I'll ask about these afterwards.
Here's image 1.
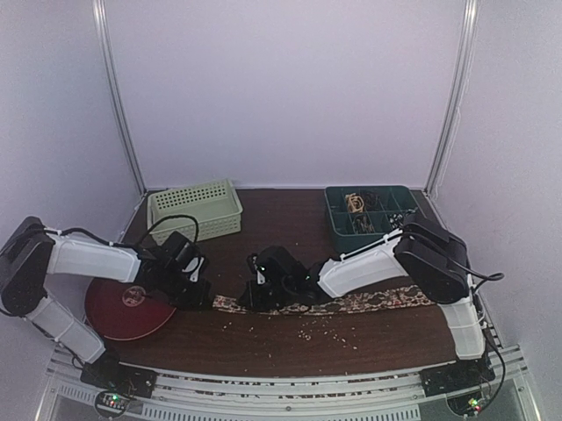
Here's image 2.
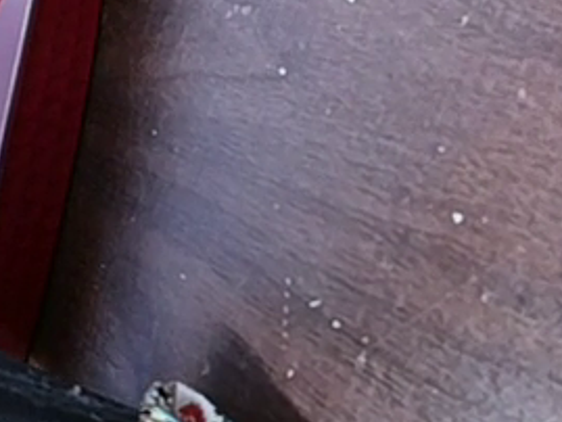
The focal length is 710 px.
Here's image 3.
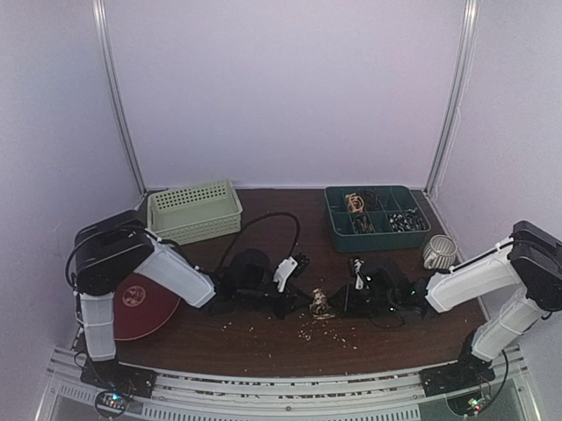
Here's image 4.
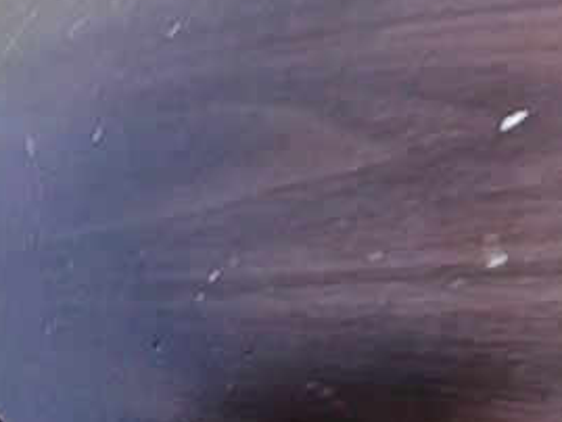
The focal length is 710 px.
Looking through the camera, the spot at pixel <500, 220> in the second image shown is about 9.5 centimeters away.
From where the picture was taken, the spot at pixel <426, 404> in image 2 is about 9.9 centimeters away.
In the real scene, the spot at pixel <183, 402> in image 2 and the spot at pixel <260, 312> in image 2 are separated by 2.2 centimeters, point to point.
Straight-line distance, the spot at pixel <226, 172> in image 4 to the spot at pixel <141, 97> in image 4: 6.0 centimeters.
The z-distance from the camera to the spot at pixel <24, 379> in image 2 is 13.2 centimeters.
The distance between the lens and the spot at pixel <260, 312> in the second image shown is 13.1 centimeters.
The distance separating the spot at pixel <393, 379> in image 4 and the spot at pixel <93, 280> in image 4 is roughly 12.4 centimeters.
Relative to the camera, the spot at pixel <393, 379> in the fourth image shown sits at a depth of 13.0 centimeters.
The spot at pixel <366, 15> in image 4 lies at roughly 15.9 centimeters from the camera.
